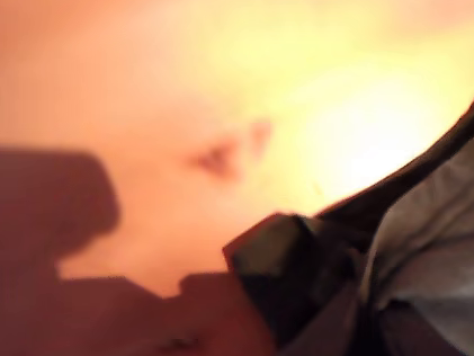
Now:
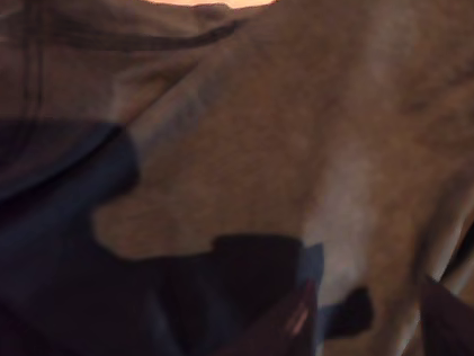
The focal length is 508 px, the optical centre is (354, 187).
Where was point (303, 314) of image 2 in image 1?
on the gripper
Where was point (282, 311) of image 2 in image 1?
on the gripper
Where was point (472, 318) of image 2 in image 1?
on the gripper
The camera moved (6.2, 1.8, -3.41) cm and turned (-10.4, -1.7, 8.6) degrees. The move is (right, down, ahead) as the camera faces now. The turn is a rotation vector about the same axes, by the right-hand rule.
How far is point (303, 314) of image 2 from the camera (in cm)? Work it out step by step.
In image 1: it moves with the camera, so can't triangulate
Depth by eye: about 11.1 cm
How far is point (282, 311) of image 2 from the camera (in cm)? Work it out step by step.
In image 1: it moves with the camera, so can't triangulate
Depth by eye: about 11.1 cm
